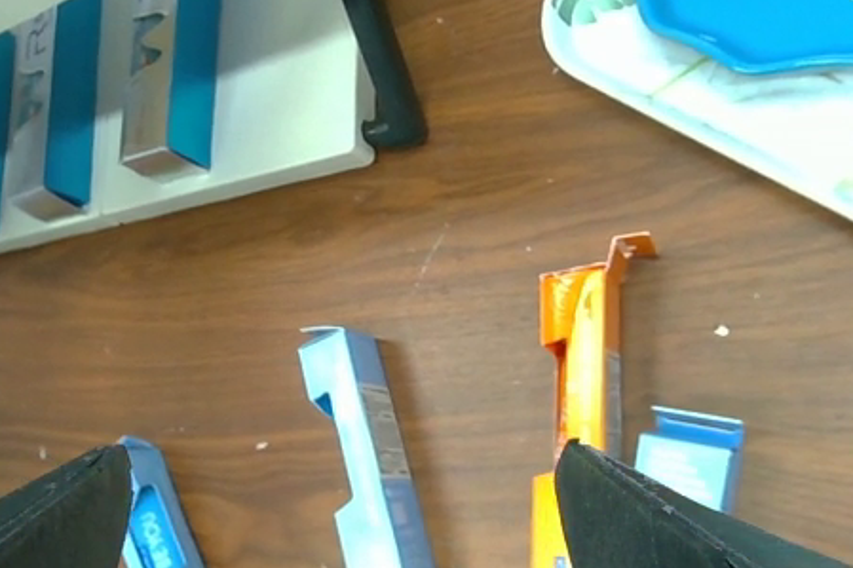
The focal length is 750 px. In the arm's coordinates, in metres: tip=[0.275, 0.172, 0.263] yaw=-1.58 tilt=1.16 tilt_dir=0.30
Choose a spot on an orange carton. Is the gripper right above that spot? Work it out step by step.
Orange carton: pixel (580, 297)
Where the gripper would land: (646, 487)
Gap right in the image ~ -0.013 m
Gap up in the image ~ 0.085 m
Image right, in the arm's axes = (cos(yaw), sin(yaw)) = (cos(-1.58), sin(-1.58)) = (-0.009, -1.000)
Image up, in the arm's axes = (-sin(yaw), cos(yaw)) = (1.000, -0.009)
Move = gap right * image right + gap up * image up = -0.013 * (-0.009, -1.000) + 0.085 * (1.000, -0.009) = (0.085, 0.012) m
New position = tip + move = (0.275, 0.172) + (0.085, 0.012) = (0.360, 0.184) m
Distance to move = sqrt(0.085**2 + 0.012**2) = 0.086 m
Lined up (within 0.02 m)? 0.086 >= 0.02, so no
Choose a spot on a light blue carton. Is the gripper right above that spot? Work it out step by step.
Light blue carton: pixel (380, 529)
Where the gripper would land: (646, 487)
Gap right in the image ~ -0.124 m
Gap up in the image ~ -0.019 m
Image right, in the arm's axes = (cos(yaw), sin(yaw)) = (cos(-1.58), sin(-1.58)) = (-0.009, -1.000)
Image up, in the arm's axes = (-sin(yaw), cos(yaw)) = (1.000, -0.009)
Move = gap right * image right + gap up * image up = -0.124 * (-0.009, -1.000) + (-0.019) * (1.000, -0.009) = (-0.018, 0.124) m
New position = tip + move = (0.275, 0.172) + (-0.018, 0.124) = (0.257, 0.296) m
Distance to move = sqrt((-0.018)**2 + 0.124**2) = 0.125 m
Lined up (within 0.02 m)? 0.125 >= 0.02, so no
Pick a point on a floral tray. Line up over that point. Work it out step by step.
Floral tray: pixel (850, 139)
Where the gripper would land: (646, 487)
Gap right in the image ~ 0.097 m
Gap up in the image ~ 0.143 m
Image right, in the arm's axes = (cos(yaw), sin(yaw)) = (cos(-1.58), sin(-1.58)) = (-0.009, -1.000)
Image up, in the arm's axes = (-sin(yaw), cos(yaw)) = (1.000, -0.009)
Move = gap right * image right + gap up * image up = 0.097 * (-0.009, -1.000) + 0.143 * (1.000, -0.009) = (0.142, -0.098) m
New position = tip + move = (0.275, 0.172) + (0.142, -0.098) = (0.417, 0.074) m
Distance to move = sqrt(0.142**2 + (-0.098)**2) = 0.173 m
Lined up to begin with (within 0.02 m)? 0.173 >= 0.02, so no
